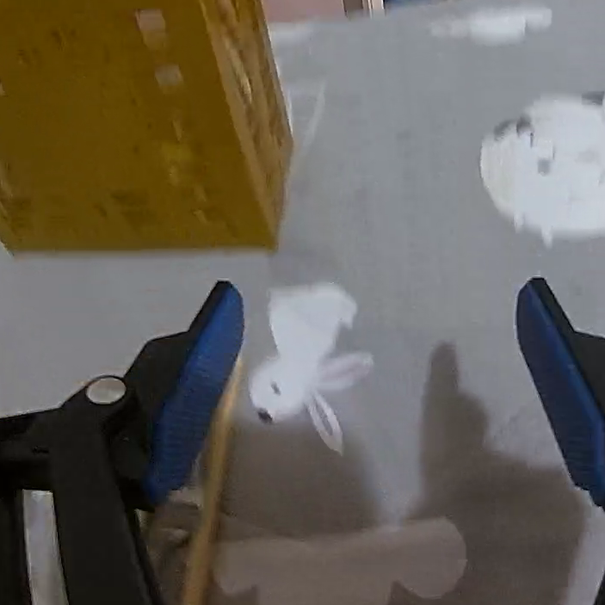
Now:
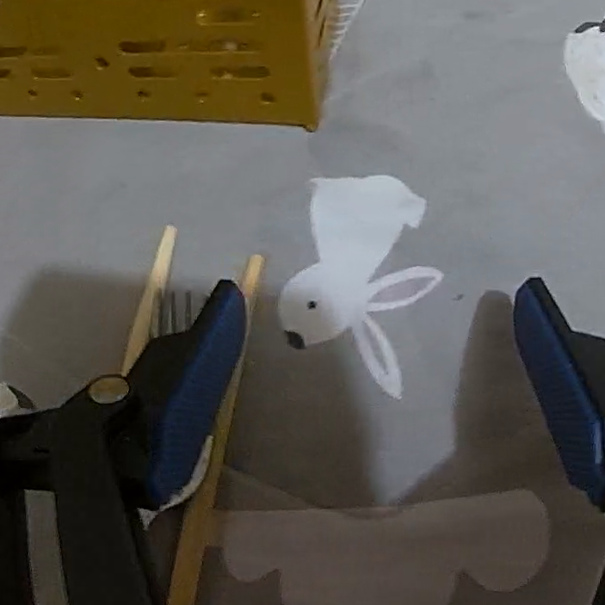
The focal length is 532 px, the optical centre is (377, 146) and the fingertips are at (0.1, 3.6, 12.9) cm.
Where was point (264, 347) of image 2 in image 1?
[242, 420]
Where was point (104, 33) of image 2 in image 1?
[98, 188]
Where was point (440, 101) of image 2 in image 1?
[374, 214]
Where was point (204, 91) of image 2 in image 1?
[183, 227]
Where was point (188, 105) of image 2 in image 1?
[172, 239]
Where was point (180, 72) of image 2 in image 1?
[162, 214]
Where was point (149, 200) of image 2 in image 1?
[149, 318]
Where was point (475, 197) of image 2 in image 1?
[403, 292]
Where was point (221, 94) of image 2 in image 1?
[197, 228]
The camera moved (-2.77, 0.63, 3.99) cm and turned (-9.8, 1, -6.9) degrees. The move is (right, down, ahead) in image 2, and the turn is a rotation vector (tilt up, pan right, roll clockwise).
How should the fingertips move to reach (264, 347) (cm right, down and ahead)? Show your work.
Match in image 1: (242, 420)
Lens distortion: too large to triangulate
Depth by eye ≈ 12.3 cm
Right of the camera ≈ -2.8 cm
Down from the camera ≈ 5.0 cm
From the fingertips = (right, down, depth) - fingertips = (-2.8, 5.0, 12.3) - (0.1, 3.6, 12.9) = (-2.9, 1.4, -0.6) cm
Between the fingers? maybe
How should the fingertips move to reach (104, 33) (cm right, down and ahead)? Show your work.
Match in image 1: (98, 188)
Lens distortion: too large to triangulate
Depth by eye ≈ 15.1 cm
Right of the camera ≈ -8.7 cm
Down from the camera ≈ -3.6 cm
From the fingertips = (right, down, depth) - fingertips = (-8.7, -3.6, 15.1) - (0.1, 3.6, 12.9) = (-8.8, -7.2, 2.2) cm
Between the fingers? no
